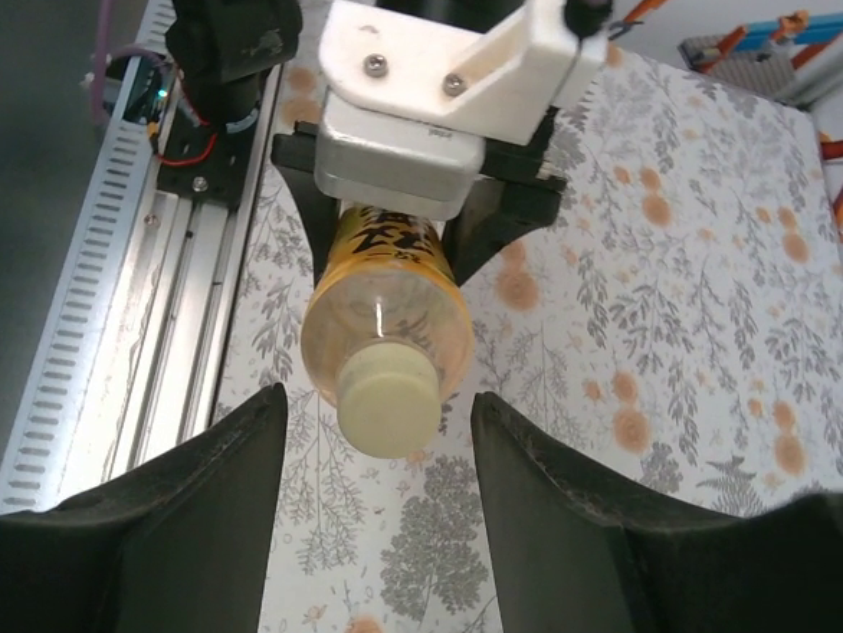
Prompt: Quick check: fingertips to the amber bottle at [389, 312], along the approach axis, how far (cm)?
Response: Estimated 4.2 cm.

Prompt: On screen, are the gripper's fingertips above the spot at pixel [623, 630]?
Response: Yes.

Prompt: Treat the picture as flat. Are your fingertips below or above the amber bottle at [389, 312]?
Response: The fingertips appear below the amber bottle at [389, 312] in the picture.

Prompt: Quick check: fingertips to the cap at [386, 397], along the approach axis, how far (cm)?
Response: Estimated 0.5 cm.

